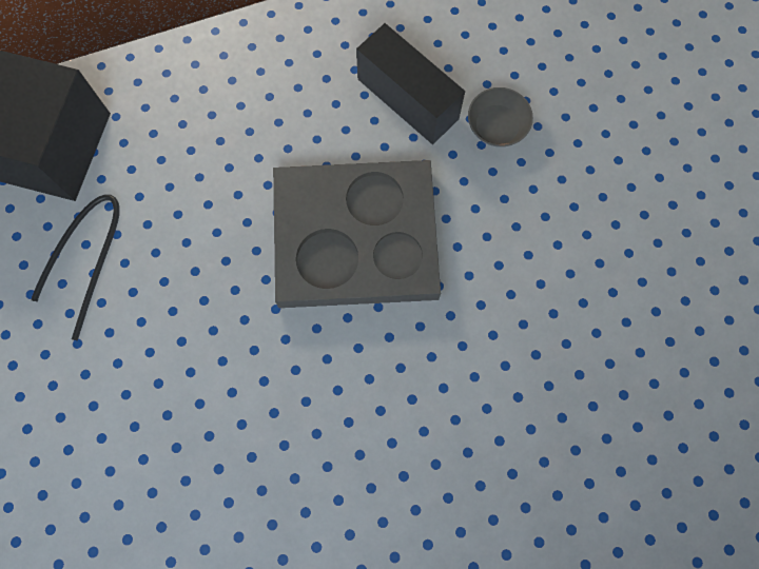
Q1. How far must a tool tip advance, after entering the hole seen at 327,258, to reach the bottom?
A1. 0.01m

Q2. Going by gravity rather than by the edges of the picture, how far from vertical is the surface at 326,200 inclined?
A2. 90°

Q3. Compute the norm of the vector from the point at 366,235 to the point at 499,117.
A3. 0.18m

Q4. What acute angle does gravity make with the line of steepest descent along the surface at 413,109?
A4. 0°

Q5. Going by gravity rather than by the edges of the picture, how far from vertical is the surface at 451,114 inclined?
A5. 0°

